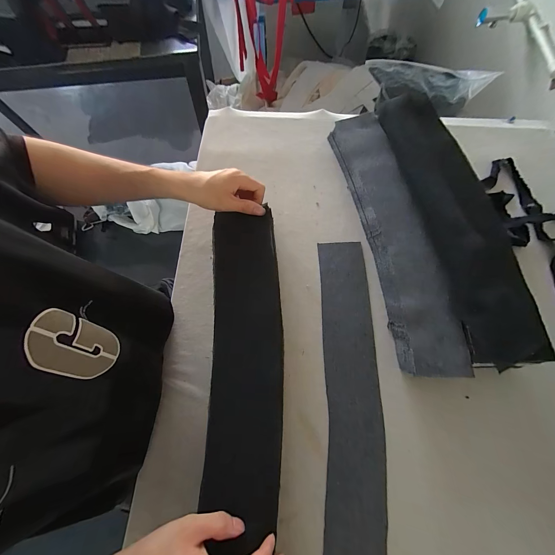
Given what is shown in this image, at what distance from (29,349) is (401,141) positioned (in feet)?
2.029

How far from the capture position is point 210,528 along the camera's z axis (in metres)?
0.257

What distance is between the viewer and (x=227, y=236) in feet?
1.457

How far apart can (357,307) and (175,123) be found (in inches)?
78.40

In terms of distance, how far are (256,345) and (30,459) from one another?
0.994 ft

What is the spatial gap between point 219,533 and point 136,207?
50.58 inches

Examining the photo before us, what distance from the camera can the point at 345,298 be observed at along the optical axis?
45.0 cm

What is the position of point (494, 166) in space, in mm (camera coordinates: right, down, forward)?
(451, -230, 519)

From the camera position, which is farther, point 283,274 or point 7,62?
point 7,62

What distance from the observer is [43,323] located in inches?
8.30

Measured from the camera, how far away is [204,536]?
0.831 ft

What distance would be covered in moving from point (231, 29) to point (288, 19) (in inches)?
24.22

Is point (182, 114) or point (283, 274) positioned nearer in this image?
point (283, 274)

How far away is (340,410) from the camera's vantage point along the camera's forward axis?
0.391 metres

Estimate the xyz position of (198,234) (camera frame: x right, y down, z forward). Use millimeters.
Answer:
(-156, -84, 494)

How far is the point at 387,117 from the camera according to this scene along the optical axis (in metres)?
0.494

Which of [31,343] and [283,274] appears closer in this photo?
[31,343]

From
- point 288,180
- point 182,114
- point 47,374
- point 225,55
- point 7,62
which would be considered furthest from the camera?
point 182,114

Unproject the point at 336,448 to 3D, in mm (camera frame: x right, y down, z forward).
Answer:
(90, 259, 379)

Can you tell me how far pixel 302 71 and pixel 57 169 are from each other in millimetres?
1050

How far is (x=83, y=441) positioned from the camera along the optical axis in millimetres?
255

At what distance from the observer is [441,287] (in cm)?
38.9

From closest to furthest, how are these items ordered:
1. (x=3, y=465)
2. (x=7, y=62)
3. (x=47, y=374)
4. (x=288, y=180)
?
(x=3, y=465) → (x=47, y=374) → (x=288, y=180) → (x=7, y=62)
